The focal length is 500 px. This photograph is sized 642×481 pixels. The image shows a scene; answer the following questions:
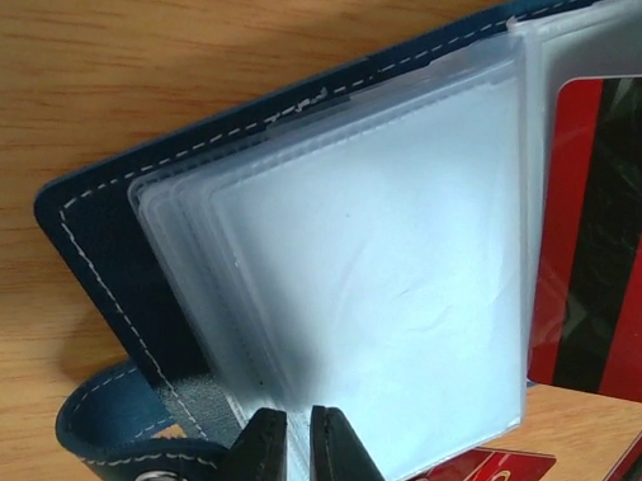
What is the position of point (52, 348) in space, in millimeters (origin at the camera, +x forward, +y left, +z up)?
(92, 52, -21)

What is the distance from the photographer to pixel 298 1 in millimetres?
77

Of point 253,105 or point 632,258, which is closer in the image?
point 253,105

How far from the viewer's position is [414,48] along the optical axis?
0.272 feet

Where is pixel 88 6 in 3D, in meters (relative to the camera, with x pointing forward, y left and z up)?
(0.068, 0.033, 0.033)

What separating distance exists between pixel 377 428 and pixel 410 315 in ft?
0.10

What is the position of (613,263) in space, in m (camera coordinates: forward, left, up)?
(0.102, -0.059, -0.005)

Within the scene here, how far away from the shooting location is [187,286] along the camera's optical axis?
0.08m

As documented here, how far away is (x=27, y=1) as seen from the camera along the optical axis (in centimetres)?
6.6

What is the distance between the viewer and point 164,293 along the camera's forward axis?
0.284 feet

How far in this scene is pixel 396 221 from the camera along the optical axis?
0.09 m

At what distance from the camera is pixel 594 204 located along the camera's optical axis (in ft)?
0.32

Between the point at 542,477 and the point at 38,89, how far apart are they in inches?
7.75

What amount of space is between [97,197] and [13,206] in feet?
0.05

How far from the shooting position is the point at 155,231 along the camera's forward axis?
0.08m

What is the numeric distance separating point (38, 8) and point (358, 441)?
78mm

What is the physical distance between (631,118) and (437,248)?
3.8cm

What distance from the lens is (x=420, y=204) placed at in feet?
0.29

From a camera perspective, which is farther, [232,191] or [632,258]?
[632,258]

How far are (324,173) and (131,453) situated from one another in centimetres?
5.6

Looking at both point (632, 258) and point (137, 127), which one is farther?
point (632, 258)
